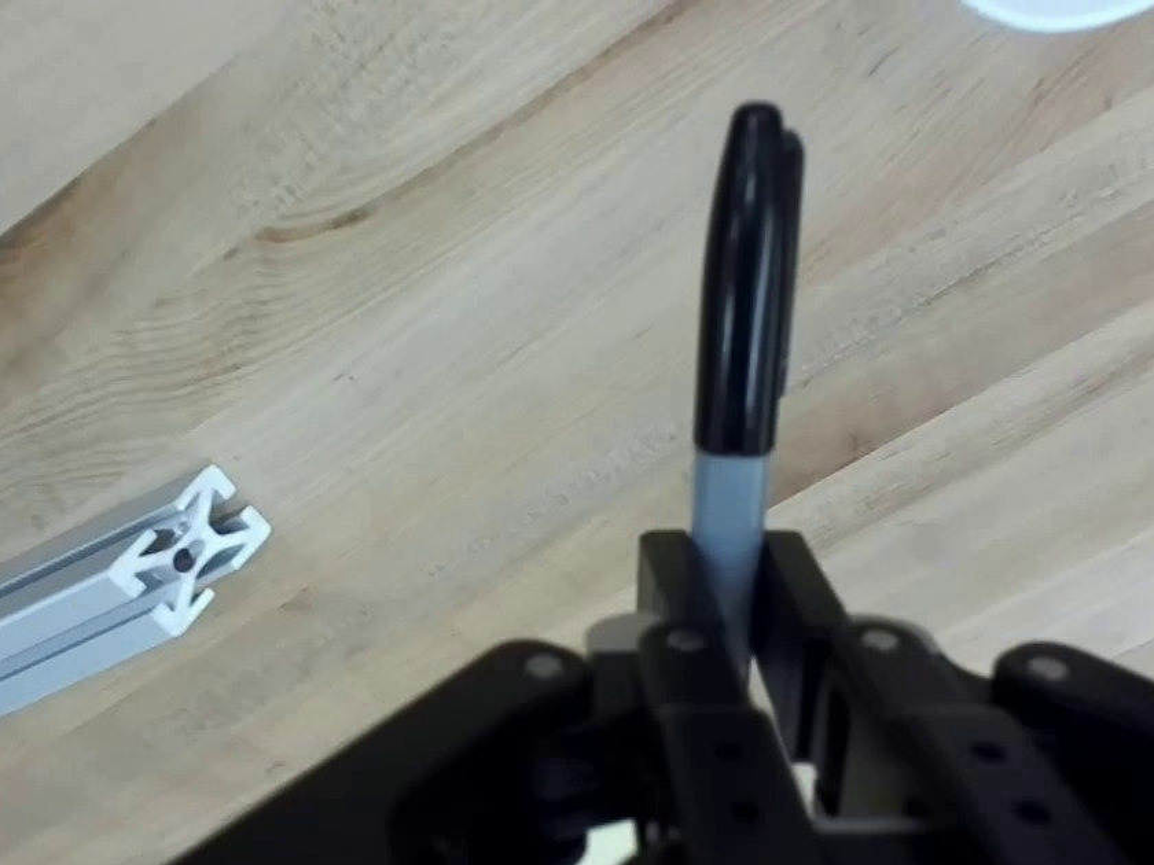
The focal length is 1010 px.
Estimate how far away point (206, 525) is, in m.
0.364
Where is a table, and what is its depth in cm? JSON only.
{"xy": [485, 345], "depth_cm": 35.0}
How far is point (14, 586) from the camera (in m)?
0.366
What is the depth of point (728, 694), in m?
0.113
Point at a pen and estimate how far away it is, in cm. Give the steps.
Pixel: (735, 385)
Opposite edges: (696, 381), (785, 389)
Apparent span = √((785 - 696)² + (389 - 381)²) = 89 px
Real span ≈ 1.4 cm
Depth = focal length · real span / apparent span = 1010 · 1.4 / 89 = 15.9 cm
